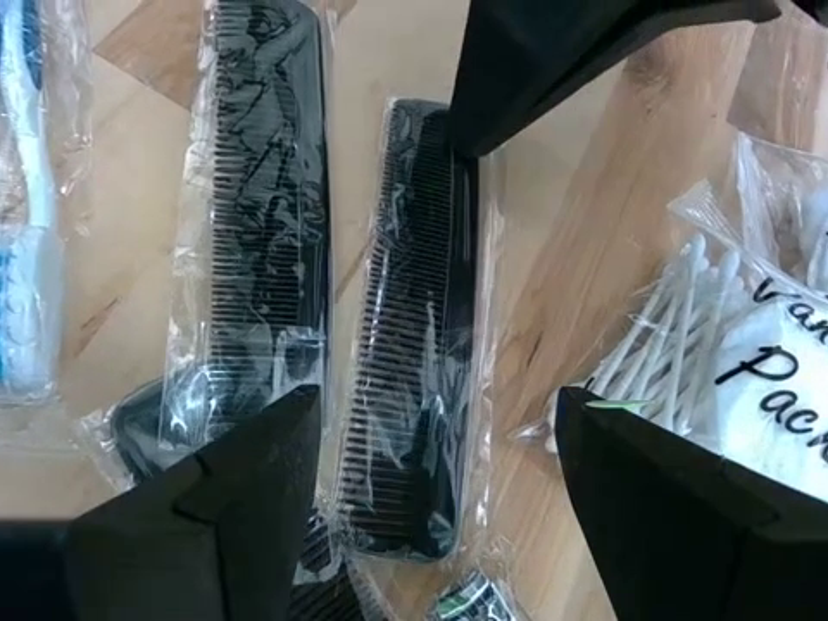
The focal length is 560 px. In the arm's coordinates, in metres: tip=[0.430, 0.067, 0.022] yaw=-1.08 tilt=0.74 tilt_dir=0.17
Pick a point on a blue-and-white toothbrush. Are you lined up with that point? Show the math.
Blue-and-white toothbrush: pixel (9, 292)
Where the gripper would land, going straight down: (391, 429)
Offset right in the picture ~ -0.087 m
Offset up in the picture ~ 0.025 m
Picture right, in the arm's axes = (cos(yaw), sin(yaw)) = (cos(-1.08), sin(-1.08)) = (0.471, -0.882)
Picture up, in the arm's axes = (-sin(yaw), cos(yaw)) = (0.882, 0.471)
Move = offset right * picture right + offset up * picture up = -0.087 * (0.471, -0.882) + 0.025 * (0.882, 0.471) = (-0.019, 0.089) m
New position = tip + move = (0.430, 0.067) + (-0.019, 0.089) = (0.411, 0.156) m
Distance to move = sqrt((-0.019)**2 + 0.089**2) = 0.091 m
Lined up (within 0.02 m)? 0.091 >= 0.02, so no
